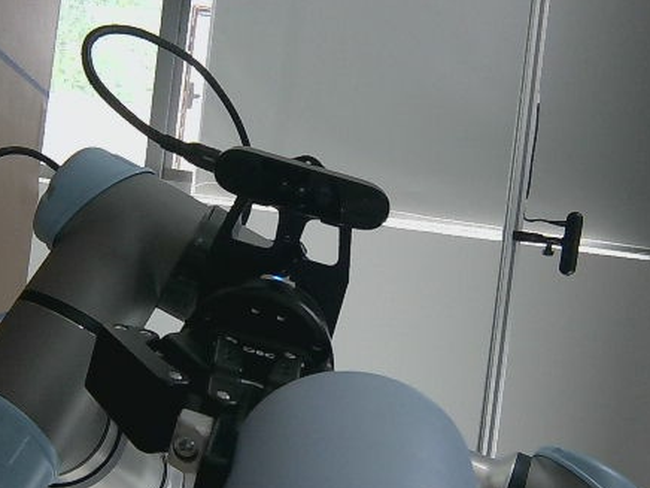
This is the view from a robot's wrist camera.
1. Does the surface at column 641, row 15 lie farther from the camera than the surface at column 15, row 64?
(1) Yes (2) No
(1) Yes
2. Does the surface at column 43, row 20 lie farther from the camera than the surface at column 316, row 70?
(1) Yes (2) No
(2) No
3. Work out how far the surface at column 15, row 64 is from the surface at column 355, row 23.
(1) 1.5m (2) 3.2m
(1) 1.5m
4. How far does the camera sit from the surface at column 625, row 67?
(1) 1.4m (2) 4.8m (3) 2.6m
(3) 2.6m
5. what is distance of the surface at column 355, row 23 to the camera
(1) 2.4m (2) 4.1m (3) 11.8m (4) 7.0m
(1) 2.4m
